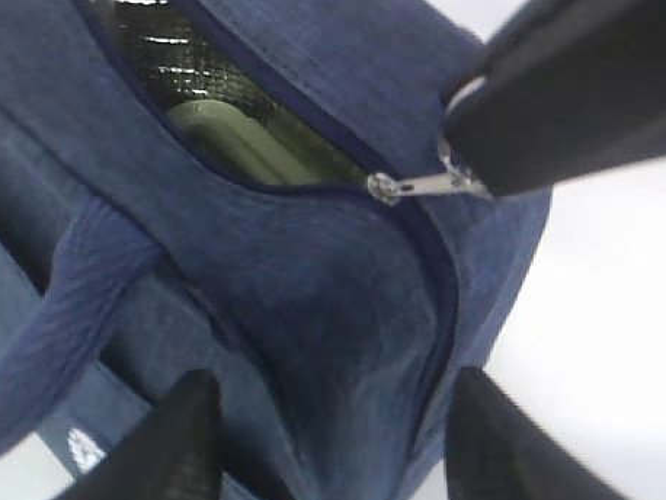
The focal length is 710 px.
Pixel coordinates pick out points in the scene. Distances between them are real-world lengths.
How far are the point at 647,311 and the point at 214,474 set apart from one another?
292 millimetres

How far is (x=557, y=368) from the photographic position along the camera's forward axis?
1.065ft

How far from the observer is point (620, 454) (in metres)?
0.308

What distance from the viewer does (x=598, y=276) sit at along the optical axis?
35.5 cm

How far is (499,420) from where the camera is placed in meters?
0.098

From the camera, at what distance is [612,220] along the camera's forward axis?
37.5 centimetres

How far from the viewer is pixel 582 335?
33.6 cm

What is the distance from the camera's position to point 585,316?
342 mm

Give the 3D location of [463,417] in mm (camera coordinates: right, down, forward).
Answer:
(19, 25, 106)

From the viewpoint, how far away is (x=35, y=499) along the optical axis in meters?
0.265

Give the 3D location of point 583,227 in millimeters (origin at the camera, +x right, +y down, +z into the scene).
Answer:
(129, -12, 370)

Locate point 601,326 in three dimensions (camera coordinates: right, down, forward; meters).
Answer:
(0.126, 0.036, 0.340)

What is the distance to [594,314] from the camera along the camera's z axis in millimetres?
343
